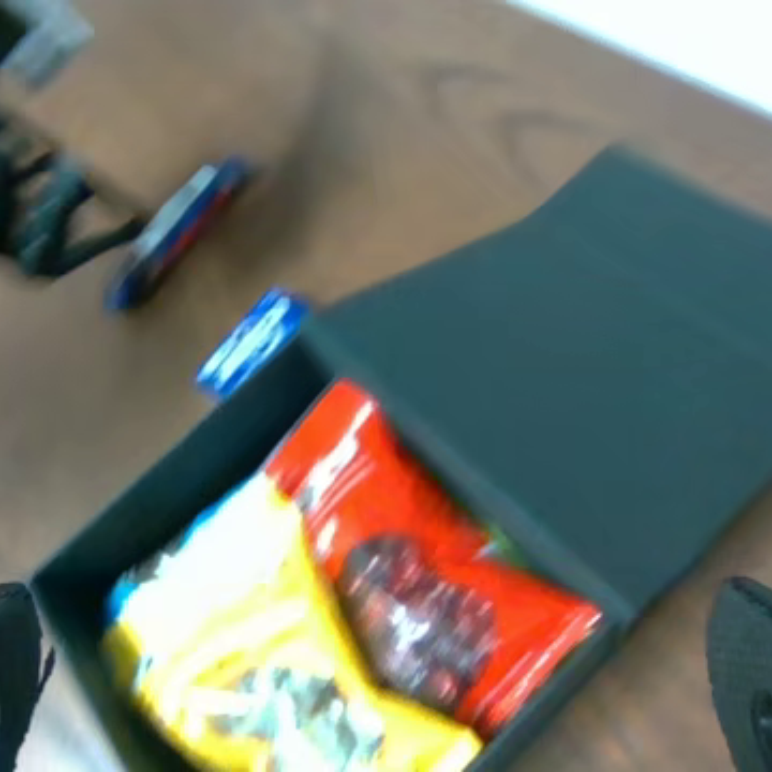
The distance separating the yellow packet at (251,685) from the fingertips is 22.0 cm.
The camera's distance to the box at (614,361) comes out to 35.1 cm.
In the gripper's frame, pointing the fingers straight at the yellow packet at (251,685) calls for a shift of 4.7 cm to the left and 16.4 cm down.
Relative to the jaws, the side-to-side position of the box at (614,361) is 12.6 cm to the right.
